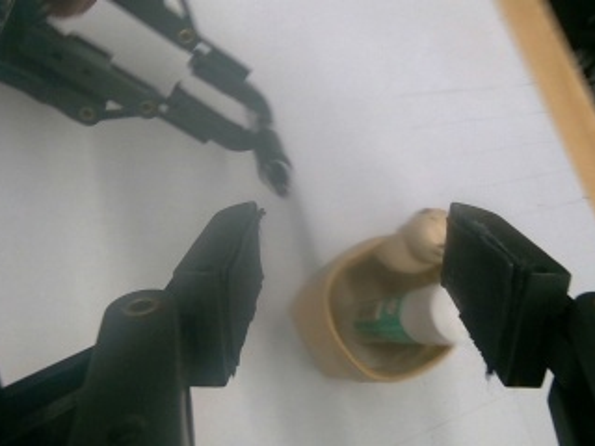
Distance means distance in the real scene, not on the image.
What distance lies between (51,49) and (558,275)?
17.3 cm

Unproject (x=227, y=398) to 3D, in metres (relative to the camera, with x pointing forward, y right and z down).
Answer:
(0.231, -0.039, 0.100)

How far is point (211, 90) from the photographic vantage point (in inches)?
11.43

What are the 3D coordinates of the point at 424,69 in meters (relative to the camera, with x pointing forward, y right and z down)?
(0.347, 0.112, -0.134)

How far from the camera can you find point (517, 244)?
0.08 m

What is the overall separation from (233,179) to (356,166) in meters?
0.09

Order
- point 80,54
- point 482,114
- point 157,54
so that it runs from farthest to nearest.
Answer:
point 482,114, point 157,54, point 80,54

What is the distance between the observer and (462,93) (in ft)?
1.15

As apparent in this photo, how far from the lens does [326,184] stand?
0.946 feet

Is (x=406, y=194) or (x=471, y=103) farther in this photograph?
(x=471, y=103)

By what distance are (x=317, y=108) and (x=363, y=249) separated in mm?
150

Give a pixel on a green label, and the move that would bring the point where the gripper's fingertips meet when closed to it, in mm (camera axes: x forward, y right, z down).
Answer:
[391,322], offset (80, 30, 41)

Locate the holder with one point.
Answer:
[337, 326]

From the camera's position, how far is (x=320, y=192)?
286 mm

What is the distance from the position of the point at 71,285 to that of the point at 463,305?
21.6cm

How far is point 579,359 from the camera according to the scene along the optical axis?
62mm

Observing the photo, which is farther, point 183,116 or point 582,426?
point 183,116

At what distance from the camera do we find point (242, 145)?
190mm

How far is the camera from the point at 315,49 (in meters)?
0.32
